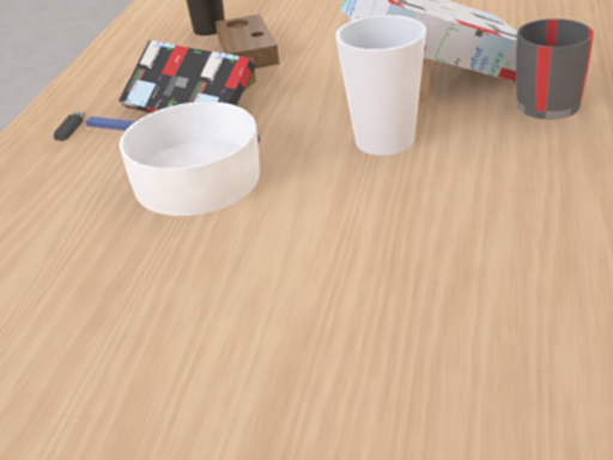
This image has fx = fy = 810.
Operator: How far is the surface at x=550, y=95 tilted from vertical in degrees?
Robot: 5 deg.
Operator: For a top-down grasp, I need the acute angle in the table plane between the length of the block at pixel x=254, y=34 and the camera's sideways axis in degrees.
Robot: 76 deg.
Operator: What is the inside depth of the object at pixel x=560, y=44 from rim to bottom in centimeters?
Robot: 7 cm.
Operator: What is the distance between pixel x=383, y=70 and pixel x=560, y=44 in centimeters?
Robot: 21 cm.
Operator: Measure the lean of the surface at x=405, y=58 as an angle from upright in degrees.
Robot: 6 deg.
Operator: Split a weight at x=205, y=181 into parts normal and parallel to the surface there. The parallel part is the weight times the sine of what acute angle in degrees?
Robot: 88 deg.
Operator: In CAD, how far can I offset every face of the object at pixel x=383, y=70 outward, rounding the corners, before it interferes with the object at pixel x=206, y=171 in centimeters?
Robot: 9 cm.
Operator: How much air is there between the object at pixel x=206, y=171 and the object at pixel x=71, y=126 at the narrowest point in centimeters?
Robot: 11 cm.
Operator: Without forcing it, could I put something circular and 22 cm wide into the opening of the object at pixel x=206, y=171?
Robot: No.
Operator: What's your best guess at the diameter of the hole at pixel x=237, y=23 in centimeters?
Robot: 3 cm.
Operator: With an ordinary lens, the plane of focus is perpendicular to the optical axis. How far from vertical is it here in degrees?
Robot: 36 deg.
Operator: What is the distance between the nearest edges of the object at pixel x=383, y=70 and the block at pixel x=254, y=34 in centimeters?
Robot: 19 cm.
